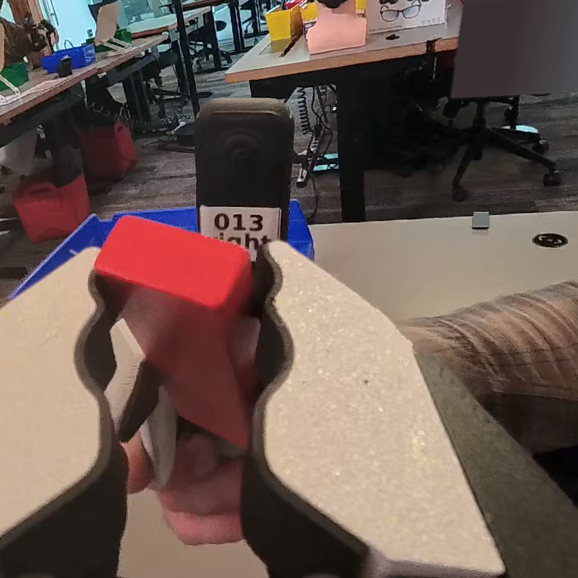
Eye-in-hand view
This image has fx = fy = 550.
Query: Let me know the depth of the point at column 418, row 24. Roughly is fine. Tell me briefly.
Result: Estimated at 1.91 m.
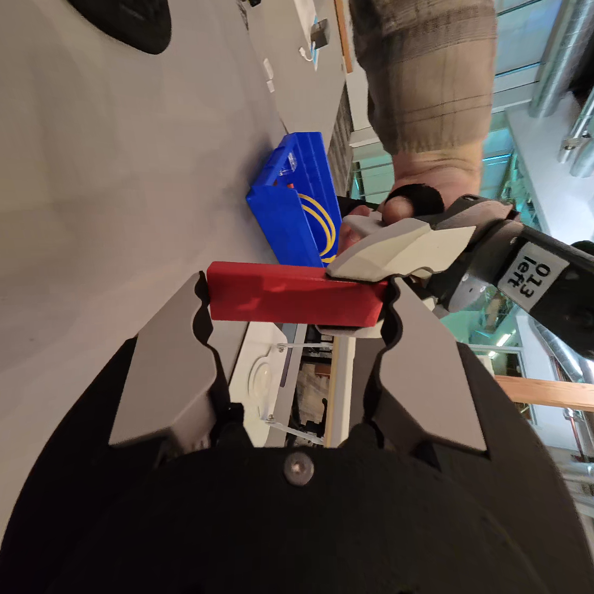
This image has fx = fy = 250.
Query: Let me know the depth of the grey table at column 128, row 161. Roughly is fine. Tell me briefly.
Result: Estimated at 0.25 m.
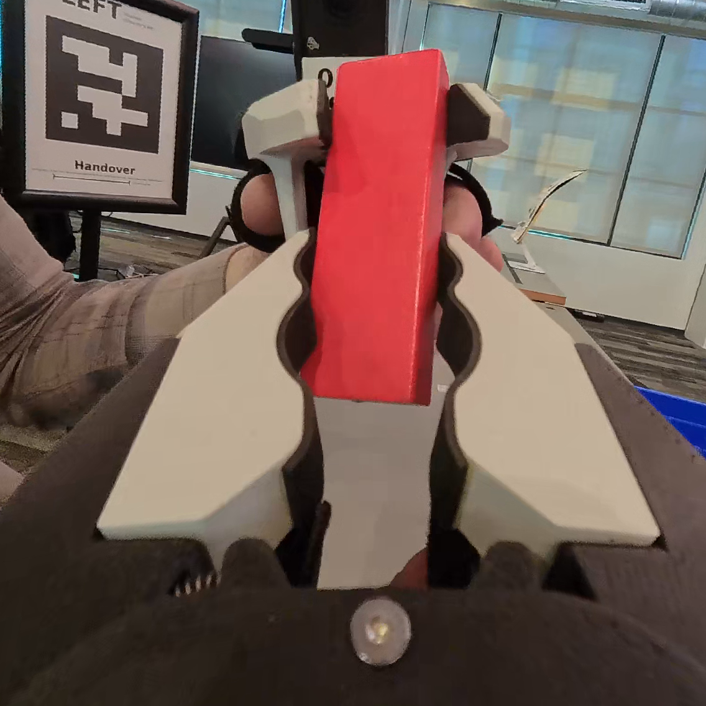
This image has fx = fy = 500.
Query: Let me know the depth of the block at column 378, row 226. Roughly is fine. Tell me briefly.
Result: Estimated at 0.11 m.
